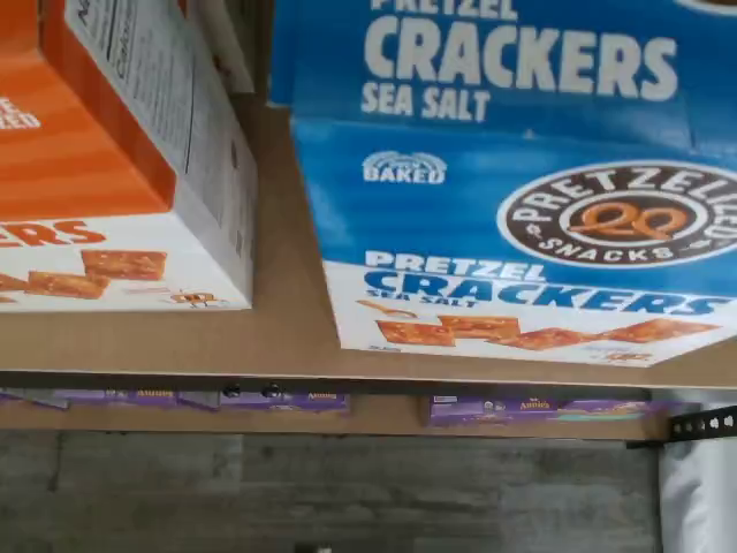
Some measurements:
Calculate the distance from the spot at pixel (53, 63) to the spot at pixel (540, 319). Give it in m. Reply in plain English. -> I get 0.170 m.
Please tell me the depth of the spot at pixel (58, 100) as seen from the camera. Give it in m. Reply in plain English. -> Depth: 0.139 m.
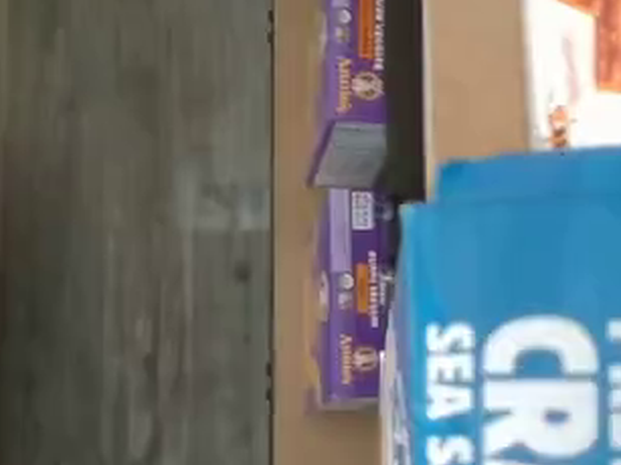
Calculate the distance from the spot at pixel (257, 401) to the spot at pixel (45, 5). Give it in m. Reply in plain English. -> I get 0.393 m.
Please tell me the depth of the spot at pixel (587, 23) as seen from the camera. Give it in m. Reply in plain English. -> Depth: 0.290 m.
